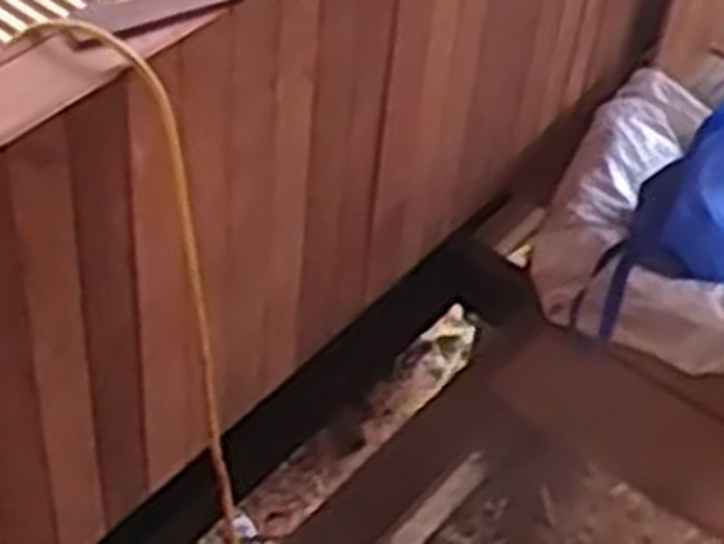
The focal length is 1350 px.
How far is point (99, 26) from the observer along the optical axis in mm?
1169

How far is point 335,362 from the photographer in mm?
1976

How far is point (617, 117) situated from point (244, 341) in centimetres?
75.1

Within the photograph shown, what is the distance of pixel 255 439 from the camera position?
1943 mm

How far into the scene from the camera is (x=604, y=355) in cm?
180.4

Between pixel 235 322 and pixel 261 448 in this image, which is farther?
pixel 261 448

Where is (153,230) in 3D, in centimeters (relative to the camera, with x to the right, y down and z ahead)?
(-19.8, -4.0, 129.0)

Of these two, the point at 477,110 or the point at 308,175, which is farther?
the point at 477,110

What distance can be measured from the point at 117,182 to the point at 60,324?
0.548 feet

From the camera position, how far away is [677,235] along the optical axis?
5.701 feet

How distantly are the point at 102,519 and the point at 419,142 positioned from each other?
590mm

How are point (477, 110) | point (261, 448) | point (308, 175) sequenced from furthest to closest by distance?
point (261, 448)
point (477, 110)
point (308, 175)

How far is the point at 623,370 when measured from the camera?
1.805m

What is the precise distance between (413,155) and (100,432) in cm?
52.2

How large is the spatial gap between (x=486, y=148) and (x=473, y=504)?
106.0 centimetres

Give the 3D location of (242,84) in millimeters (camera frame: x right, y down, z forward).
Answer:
(-114, -179, 1291)

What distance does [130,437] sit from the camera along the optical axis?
1479 mm

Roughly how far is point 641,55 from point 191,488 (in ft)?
3.158

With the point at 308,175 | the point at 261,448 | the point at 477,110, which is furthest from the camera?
the point at 261,448

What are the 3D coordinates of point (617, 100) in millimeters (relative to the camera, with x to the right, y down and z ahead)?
(386, -258, 2045)

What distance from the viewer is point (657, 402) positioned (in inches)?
69.96

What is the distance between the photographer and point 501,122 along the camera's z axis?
6.055 feet
